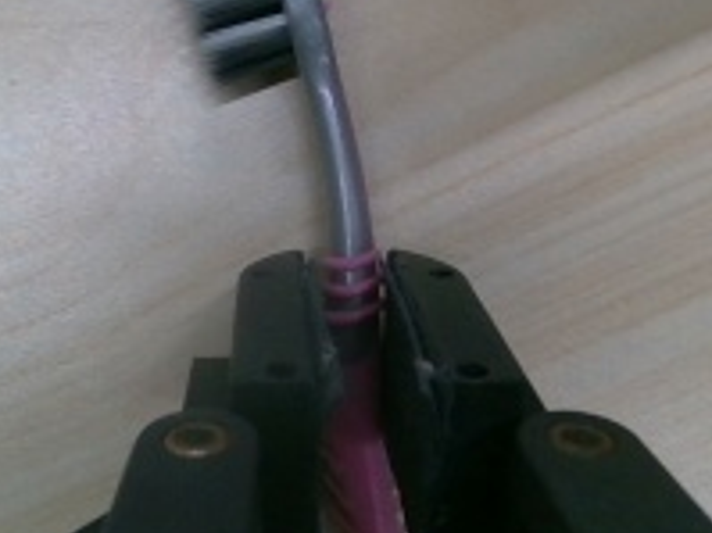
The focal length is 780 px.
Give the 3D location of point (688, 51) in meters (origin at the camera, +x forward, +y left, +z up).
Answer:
(0.126, -0.051, 0.033)

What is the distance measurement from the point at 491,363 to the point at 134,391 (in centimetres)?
5.5

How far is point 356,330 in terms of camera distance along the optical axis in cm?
9.4

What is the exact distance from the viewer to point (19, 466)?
0.105 meters

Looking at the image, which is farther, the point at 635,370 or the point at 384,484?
the point at 635,370

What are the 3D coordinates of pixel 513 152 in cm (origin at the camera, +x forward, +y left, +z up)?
(12.0, -2.3, 1.7)

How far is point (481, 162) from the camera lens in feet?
0.389

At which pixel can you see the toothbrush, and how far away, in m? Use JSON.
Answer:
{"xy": [348, 180], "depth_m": 0.100}

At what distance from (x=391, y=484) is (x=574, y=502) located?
0.035m

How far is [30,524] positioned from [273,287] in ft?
0.174

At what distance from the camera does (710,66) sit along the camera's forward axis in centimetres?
12.6

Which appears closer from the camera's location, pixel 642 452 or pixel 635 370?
pixel 642 452

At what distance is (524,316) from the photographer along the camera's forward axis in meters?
0.121

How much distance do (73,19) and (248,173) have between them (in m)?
0.032

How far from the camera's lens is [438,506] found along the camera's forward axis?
0.262 ft

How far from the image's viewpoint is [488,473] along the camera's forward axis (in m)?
0.079

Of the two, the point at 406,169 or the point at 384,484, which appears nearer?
the point at 384,484

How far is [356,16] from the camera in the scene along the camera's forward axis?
11.3cm
